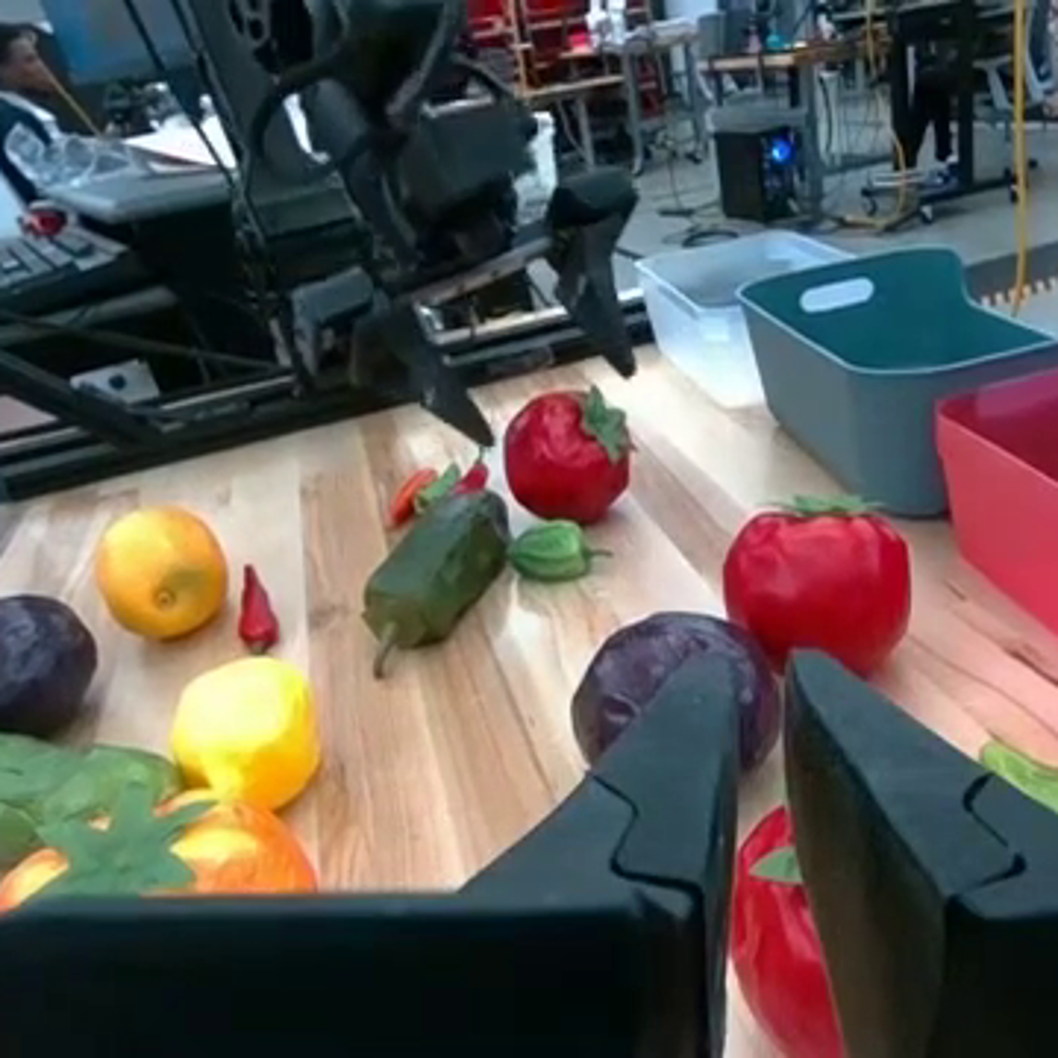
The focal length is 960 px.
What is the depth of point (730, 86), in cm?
432.5
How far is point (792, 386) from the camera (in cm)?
50.9
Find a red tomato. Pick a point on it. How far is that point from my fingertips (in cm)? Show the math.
Where the fingertips would meet: pixel (763, 697), depth: about 10.9 cm
Red tomato: pixel (815, 571), depth: about 32.3 cm
Ahead = object depth - fingertip depth = 32.3 - 10.9 = 21.4 cm
Right of the fingertips: about 3.8 cm
Down from the fingertips: about -0.6 cm
Total distance = sqrt(ahead^2 + right^2 + down^2) = sqrt(21.4^2 + 3.8^2 + (-0.6)^2) = 21.7 cm
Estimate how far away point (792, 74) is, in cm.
421.3
